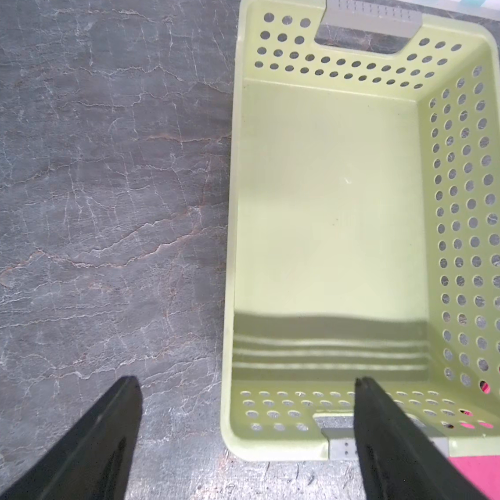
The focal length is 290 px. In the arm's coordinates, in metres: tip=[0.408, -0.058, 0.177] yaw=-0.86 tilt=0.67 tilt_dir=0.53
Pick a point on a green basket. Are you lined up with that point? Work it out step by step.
Green basket: at (466, 202)
Where the gripper would land if lowered straight down: (223, 348)
Error right in the image ≈ 0.210 m
Error up in the image ≈ 0.099 m
Image right, in the arm's axes = (cos(yaw), sin(yaw)) = (cos(-0.86), sin(-0.86)) = (0.652, -0.758)
Image up, in the arm's axes = (-sin(yaw), cos(yaw)) = (0.758, 0.652)
Move = error right × image right + error up × image up = 0.210 × (0.652, -0.758) + 0.099 × (0.758, 0.652) = (0.212, -0.095) m
New position = tip + move = (0.408, -0.058) + (0.212, -0.095) = (0.620, -0.153) m
Length of the move = √(0.212² + (-0.095)²) = 0.232 m
Lined up (within 0.02 m)? 0.232 ≥ 0.02, so no
